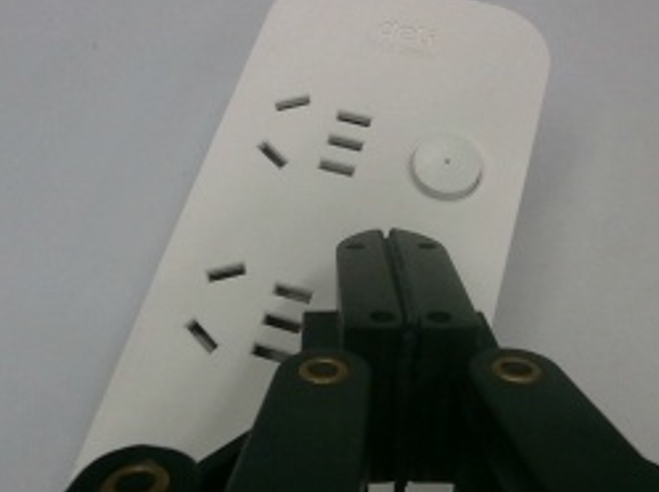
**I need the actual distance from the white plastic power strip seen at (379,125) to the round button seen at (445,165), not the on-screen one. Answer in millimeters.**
approx. 18 millimeters

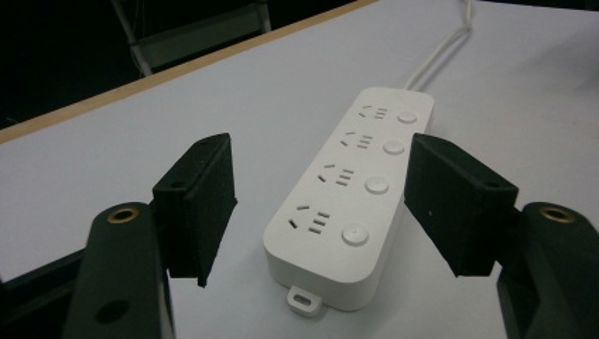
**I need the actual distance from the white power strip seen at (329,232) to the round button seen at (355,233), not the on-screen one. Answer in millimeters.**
approx. 14 millimeters

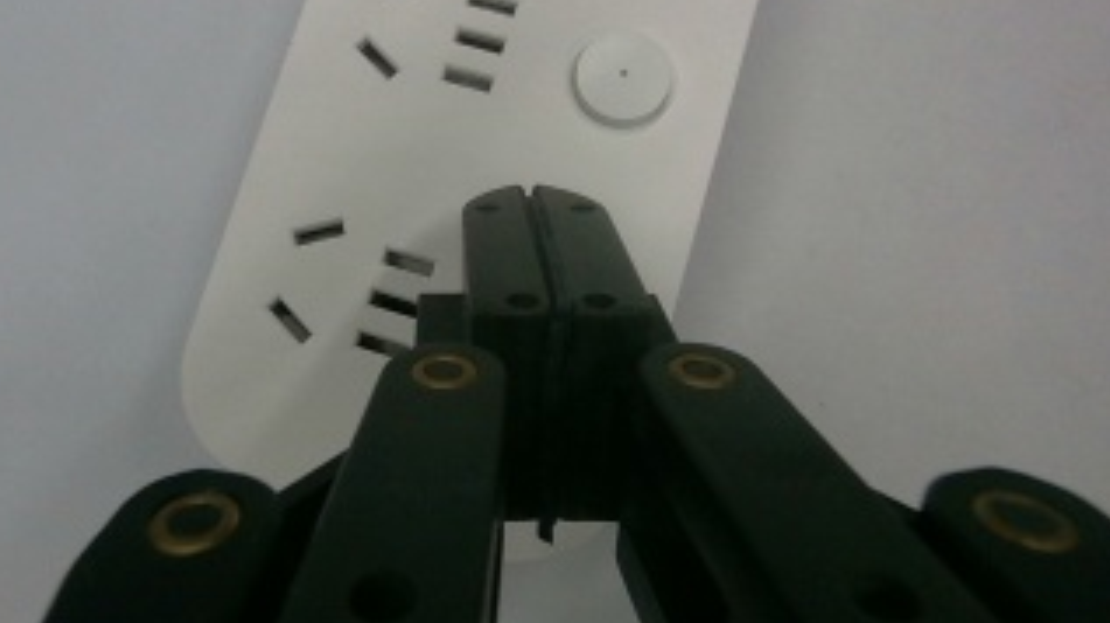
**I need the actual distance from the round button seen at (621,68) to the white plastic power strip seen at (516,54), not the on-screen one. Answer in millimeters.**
approx. 16 millimeters

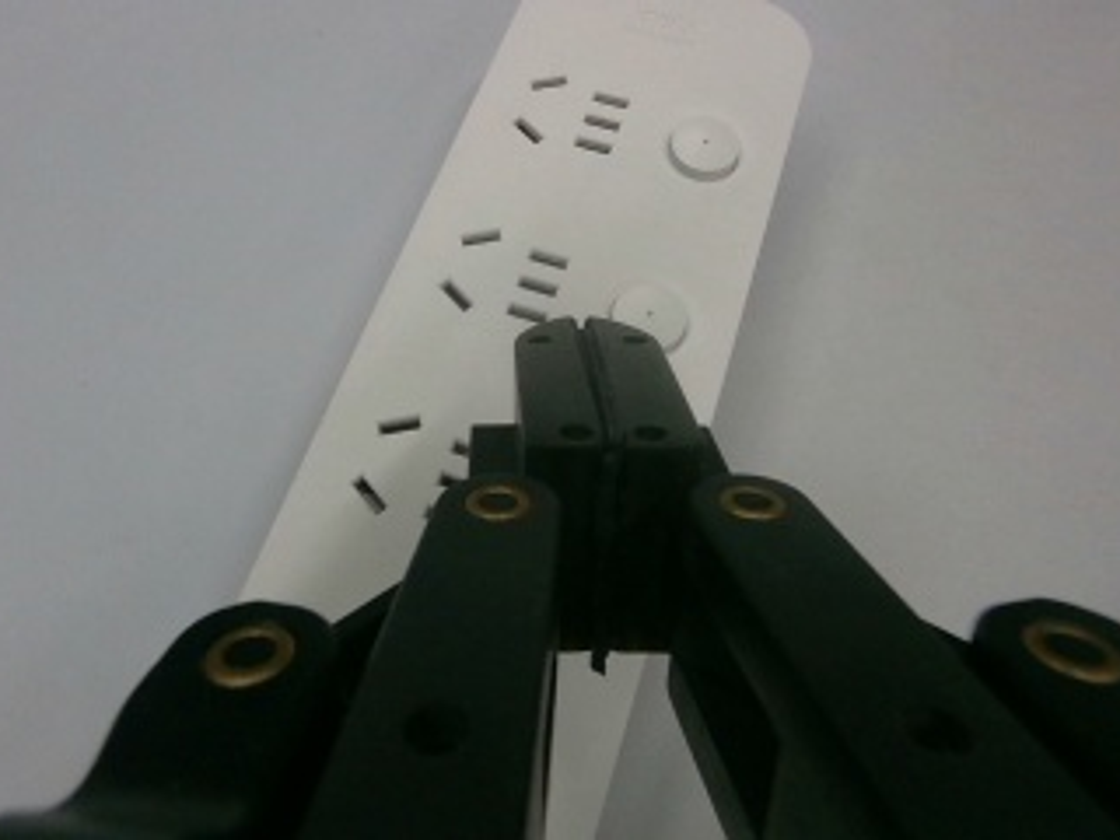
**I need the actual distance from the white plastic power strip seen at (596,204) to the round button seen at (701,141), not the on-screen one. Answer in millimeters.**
approx. 26 millimeters

